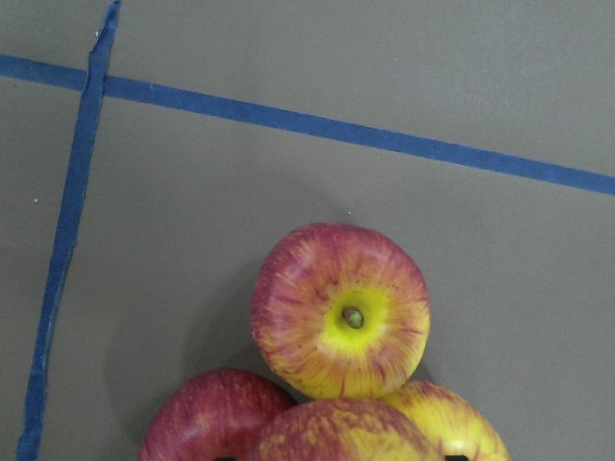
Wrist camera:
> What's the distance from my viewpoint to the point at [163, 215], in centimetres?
~20.4cm
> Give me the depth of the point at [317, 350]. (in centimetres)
~16.4cm
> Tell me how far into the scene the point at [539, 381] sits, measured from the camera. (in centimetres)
~23.2cm
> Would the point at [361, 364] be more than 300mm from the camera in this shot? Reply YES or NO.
NO
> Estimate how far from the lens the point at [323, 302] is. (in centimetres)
~16.4cm
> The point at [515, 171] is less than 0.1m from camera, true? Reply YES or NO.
NO
